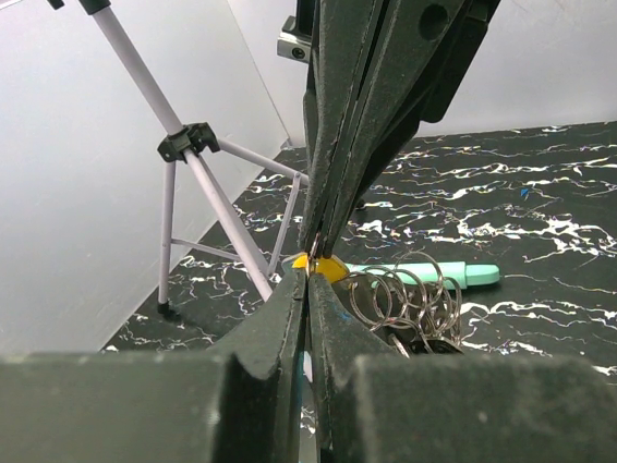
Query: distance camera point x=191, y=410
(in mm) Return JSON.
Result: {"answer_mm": 31}
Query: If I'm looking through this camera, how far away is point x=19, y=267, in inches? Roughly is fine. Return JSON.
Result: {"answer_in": 24}
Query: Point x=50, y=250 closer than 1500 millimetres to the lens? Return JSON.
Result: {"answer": true}
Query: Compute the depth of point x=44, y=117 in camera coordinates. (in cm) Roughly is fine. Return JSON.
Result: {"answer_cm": 61}
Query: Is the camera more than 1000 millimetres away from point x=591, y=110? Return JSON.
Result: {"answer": false}
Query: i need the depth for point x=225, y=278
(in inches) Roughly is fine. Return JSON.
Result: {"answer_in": 28}
